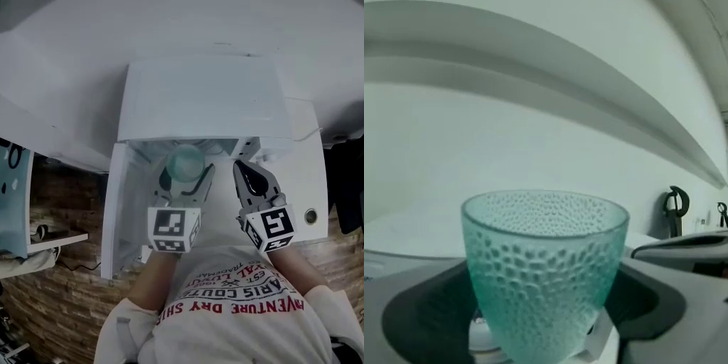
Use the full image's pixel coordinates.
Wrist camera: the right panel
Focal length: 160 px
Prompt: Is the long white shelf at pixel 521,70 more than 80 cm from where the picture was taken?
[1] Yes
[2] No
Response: [2]

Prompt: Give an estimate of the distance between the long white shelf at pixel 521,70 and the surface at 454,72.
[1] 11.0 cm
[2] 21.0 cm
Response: [2]

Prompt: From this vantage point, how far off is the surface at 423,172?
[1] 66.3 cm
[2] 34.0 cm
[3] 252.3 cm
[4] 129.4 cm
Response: [2]

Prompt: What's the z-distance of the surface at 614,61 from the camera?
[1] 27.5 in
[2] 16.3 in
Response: [2]

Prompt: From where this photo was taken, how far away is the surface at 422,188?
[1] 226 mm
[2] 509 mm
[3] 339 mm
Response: [3]

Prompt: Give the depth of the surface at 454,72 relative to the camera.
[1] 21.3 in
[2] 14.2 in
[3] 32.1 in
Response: [2]

